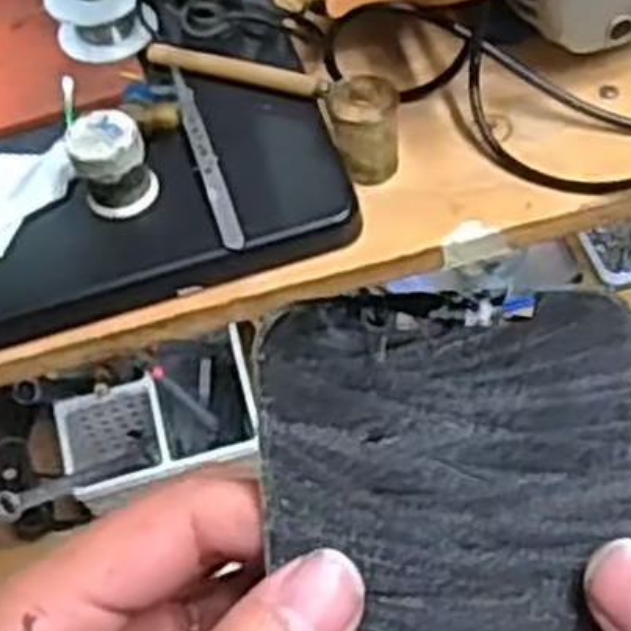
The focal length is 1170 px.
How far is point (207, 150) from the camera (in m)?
0.60
